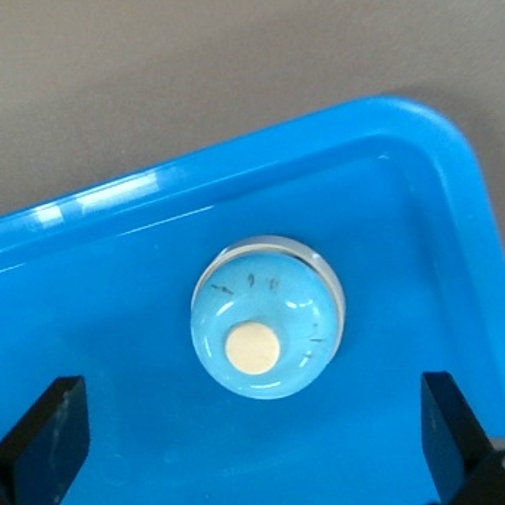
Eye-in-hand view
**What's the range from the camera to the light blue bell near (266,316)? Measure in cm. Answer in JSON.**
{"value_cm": 21.0}

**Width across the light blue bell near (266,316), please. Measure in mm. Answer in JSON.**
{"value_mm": 60}

